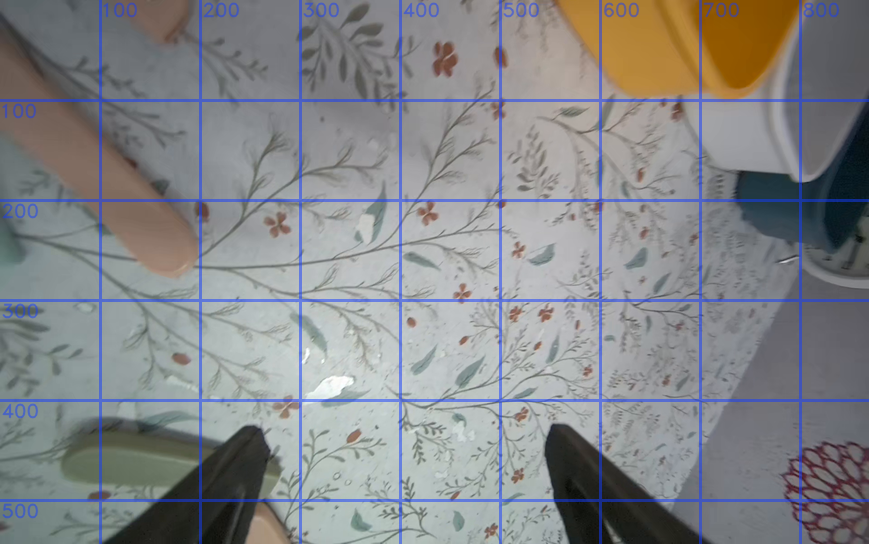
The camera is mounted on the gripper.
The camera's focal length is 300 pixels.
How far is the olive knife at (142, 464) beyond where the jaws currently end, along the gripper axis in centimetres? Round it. 3 centimeters
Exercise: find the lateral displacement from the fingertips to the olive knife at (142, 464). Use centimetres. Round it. Left by 14 centimeters
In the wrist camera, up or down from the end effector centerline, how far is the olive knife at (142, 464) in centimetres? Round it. Down by 6 centimeters
